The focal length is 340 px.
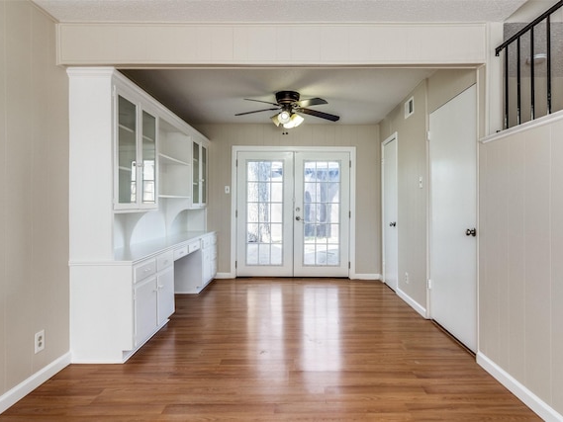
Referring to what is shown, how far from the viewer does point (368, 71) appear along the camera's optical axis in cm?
317

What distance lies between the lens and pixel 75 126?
251 cm

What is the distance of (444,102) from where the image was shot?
119 inches

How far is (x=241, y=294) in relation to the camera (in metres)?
4.42

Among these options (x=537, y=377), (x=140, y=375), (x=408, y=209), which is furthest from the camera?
(x=408, y=209)

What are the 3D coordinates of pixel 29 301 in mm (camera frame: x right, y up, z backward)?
(-1568, -566, -2148)

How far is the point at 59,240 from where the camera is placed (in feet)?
7.95

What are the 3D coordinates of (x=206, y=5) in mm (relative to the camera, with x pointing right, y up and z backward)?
(-487, 1337, -2221)

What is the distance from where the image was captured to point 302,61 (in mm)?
2453

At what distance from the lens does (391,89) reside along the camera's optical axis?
146 inches

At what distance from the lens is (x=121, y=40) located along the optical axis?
2.46 m

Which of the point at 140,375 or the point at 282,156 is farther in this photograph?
the point at 282,156

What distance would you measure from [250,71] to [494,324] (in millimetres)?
2811

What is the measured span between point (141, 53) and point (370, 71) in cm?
197

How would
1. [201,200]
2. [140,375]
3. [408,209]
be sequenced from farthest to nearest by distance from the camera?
[201,200]
[408,209]
[140,375]

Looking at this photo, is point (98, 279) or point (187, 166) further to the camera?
point (187, 166)

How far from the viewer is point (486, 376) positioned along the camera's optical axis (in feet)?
7.44

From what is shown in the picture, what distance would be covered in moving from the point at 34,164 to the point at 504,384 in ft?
10.8

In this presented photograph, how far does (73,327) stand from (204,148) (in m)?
3.10

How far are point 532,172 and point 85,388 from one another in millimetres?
2990

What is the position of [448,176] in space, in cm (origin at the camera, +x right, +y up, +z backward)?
(147, 31, -297)

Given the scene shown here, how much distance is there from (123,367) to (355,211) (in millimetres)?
3829

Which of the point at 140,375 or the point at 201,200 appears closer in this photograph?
the point at 140,375
